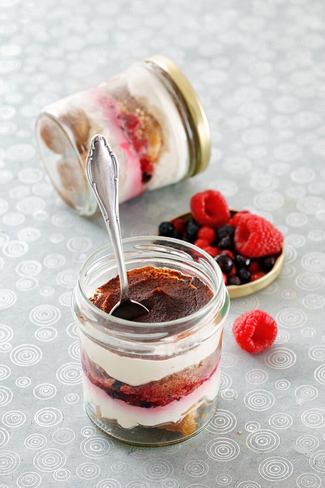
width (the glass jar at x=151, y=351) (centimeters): 7.2
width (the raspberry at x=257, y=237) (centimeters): 2.7
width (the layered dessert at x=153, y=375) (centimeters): 7.1
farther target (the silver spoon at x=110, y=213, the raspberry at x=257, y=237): raspberry
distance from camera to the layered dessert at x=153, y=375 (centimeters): 50.9
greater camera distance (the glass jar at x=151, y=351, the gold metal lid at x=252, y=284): gold metal lid
